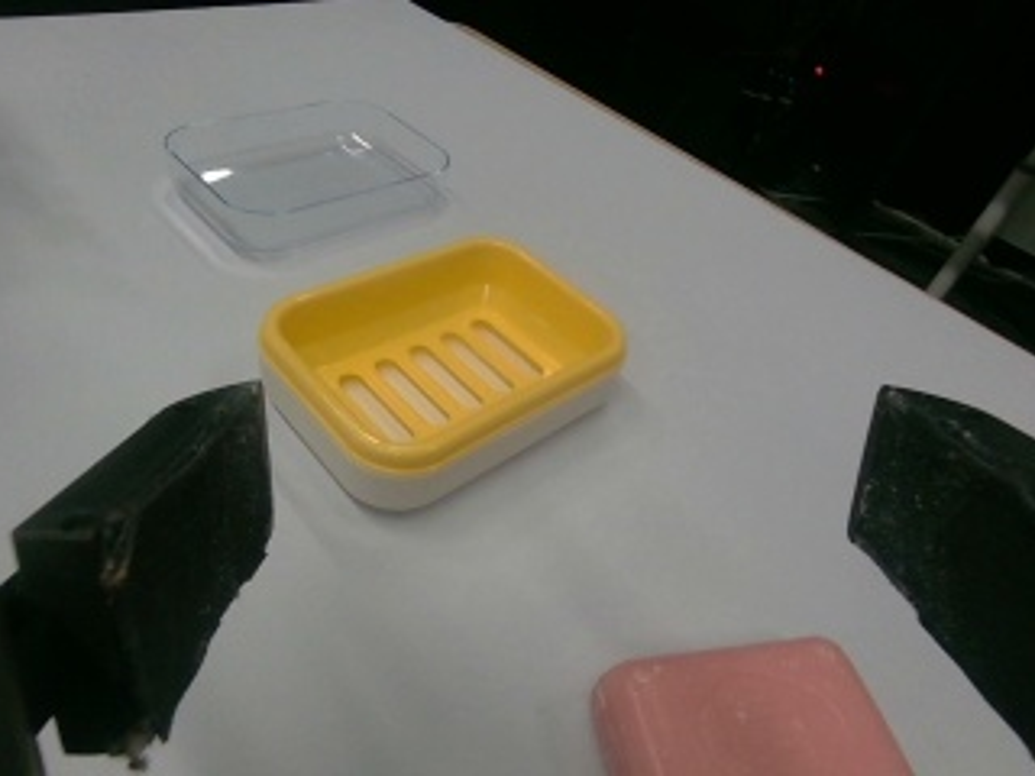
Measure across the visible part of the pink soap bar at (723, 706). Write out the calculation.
Physical size ≈ 7.8 cm
Endpoints: (593, 706), (874, 706)
Size in pixels = 874 − 593 = 281 px
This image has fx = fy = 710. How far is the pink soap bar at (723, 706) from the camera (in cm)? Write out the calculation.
Depth = focal length × physical size / size in pixels = 710 × 7.8 / 281 = 19.7 cm
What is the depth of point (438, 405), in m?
0.275
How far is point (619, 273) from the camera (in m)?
0.387
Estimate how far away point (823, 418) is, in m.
0.328
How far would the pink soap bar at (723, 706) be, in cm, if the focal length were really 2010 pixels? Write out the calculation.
Depth = focal length × physical size / size in pixels = 2010 × 7.8 / 281 = 55.8 cm
